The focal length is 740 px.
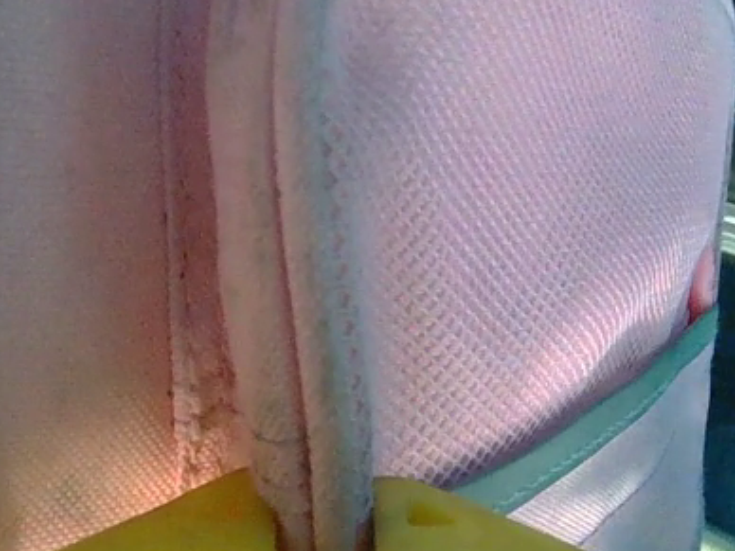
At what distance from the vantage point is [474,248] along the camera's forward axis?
0.311ft

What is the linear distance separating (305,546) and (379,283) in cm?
2.9

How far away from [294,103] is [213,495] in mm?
44

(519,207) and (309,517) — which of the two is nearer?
(309,517)

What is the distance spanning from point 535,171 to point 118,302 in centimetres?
6.0

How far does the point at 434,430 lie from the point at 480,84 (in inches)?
1.71

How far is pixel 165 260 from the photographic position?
0.102m

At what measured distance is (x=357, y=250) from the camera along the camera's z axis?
0.258 ft

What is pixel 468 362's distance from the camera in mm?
97

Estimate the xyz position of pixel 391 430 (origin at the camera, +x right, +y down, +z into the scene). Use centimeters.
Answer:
(0.3, 1.8, 8.8)

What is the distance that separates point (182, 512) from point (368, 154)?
0.141ft

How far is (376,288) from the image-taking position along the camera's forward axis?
0.083m

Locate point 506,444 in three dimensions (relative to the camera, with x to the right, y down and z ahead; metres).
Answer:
(0.020, 0.024, 0.107)

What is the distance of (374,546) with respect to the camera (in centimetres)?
8.0

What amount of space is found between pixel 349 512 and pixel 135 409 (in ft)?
0.136

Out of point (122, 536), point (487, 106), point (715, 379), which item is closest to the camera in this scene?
point (122, 536)

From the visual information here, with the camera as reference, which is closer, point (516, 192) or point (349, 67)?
point (349, 67)

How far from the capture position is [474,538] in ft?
0.245

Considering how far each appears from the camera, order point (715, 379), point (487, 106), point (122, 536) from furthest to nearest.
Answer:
point (715, 379) → point (487, 106) → point (122, 536)

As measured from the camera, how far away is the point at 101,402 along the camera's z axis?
10.3cm

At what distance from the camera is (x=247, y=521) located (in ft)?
0.252

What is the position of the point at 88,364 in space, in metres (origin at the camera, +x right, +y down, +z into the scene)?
(-0.039, 0.012, 0.101)

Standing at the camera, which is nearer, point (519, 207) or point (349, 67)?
point (349, 67)
